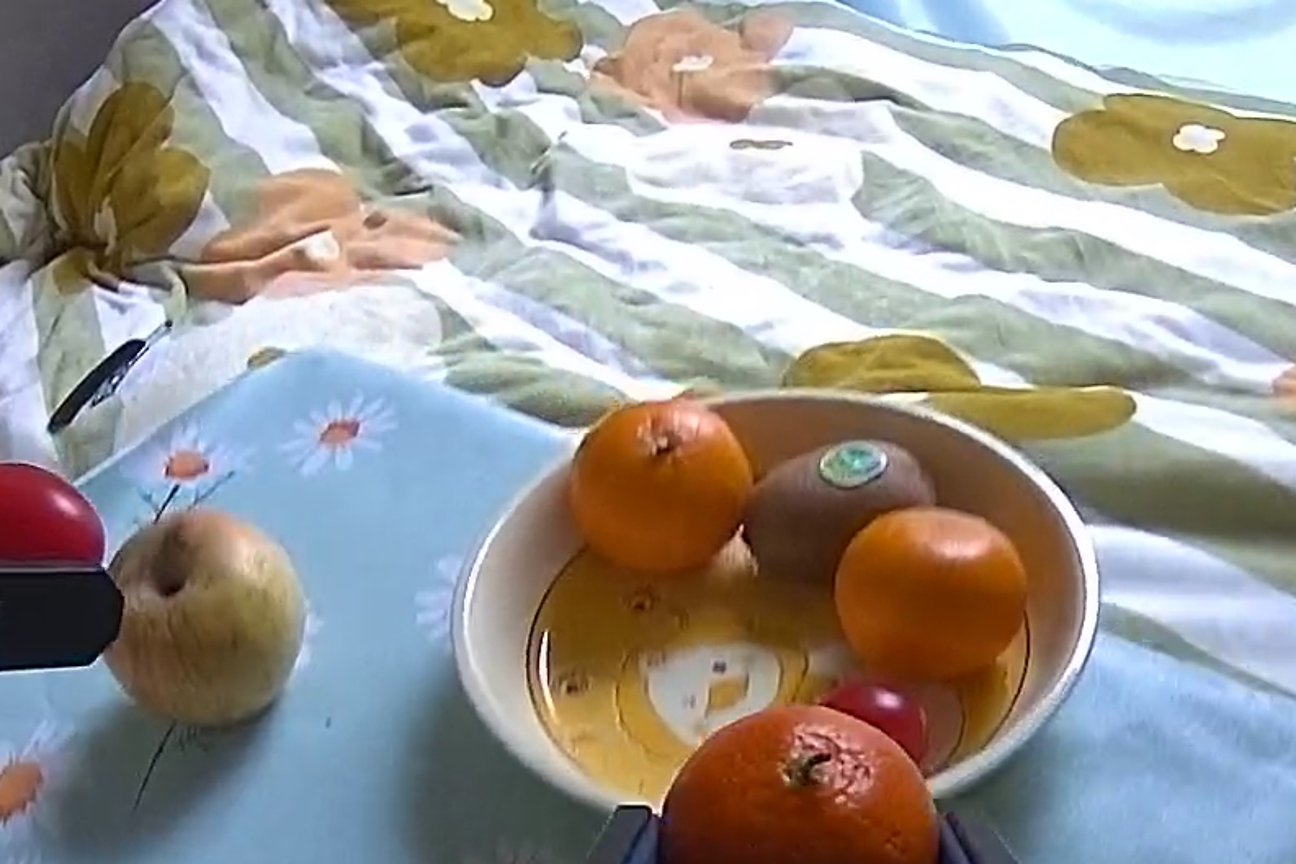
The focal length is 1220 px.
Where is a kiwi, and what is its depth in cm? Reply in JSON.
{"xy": [817, 498], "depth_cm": 39.7}
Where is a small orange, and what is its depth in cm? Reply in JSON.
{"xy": [935, 587], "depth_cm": 35.1}
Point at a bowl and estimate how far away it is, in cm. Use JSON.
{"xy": [981, 477], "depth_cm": 41.5}
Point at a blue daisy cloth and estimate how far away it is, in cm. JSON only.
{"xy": [44, 823], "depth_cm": 35.1}
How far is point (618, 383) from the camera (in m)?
0.870
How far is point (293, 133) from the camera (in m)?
1.150
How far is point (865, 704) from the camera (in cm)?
33.7
